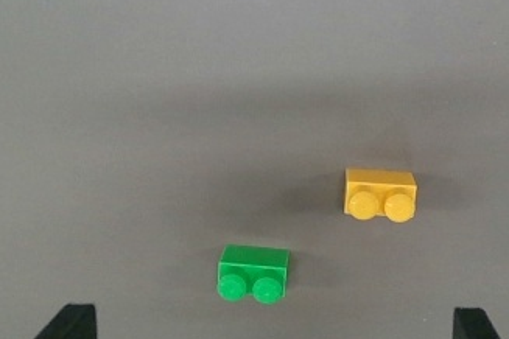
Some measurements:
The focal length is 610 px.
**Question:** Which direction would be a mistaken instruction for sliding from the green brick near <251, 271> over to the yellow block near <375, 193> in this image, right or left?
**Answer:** Left

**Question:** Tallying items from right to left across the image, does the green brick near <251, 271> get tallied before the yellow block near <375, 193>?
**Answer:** No

